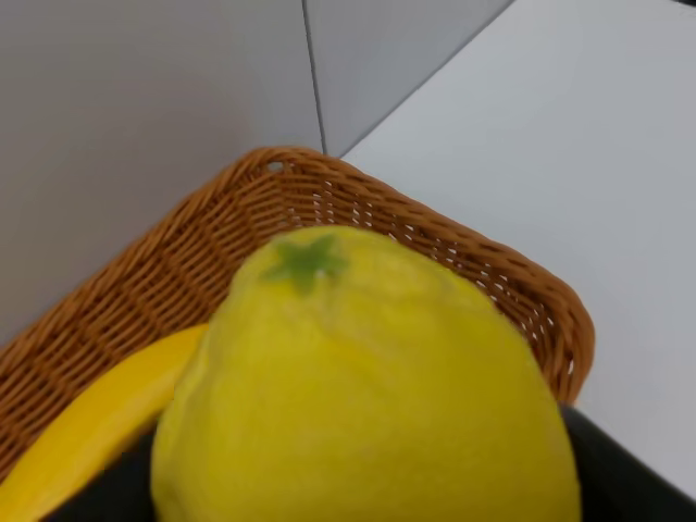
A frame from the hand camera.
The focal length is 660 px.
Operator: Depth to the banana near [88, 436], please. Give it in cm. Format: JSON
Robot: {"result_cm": 25.7}
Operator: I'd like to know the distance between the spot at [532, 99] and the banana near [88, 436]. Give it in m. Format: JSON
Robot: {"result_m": 0.305}
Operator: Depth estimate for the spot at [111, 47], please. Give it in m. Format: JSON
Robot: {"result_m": 0.249}
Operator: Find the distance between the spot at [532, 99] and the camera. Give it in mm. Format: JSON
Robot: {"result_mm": 402}
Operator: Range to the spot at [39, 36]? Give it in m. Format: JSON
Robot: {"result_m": 0.227}
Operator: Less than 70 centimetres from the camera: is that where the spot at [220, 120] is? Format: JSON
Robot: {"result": true}
